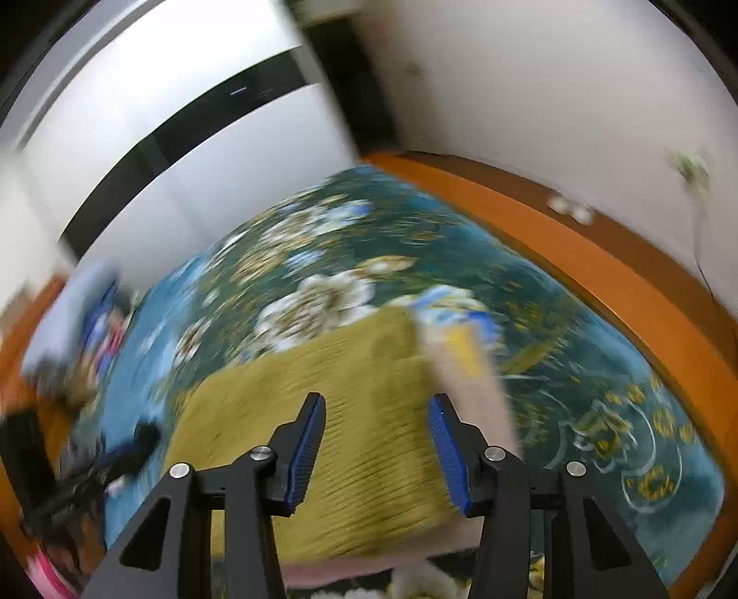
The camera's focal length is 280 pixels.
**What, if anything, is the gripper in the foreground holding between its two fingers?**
Nothing

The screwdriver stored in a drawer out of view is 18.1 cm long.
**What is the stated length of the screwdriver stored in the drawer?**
18.1 cm

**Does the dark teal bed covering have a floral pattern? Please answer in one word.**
Yes

**depth from camera for the olive sweater at x=351, y=415
Give it in centimeters. Number only.**
19.3

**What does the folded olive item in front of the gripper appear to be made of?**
Soft fabric

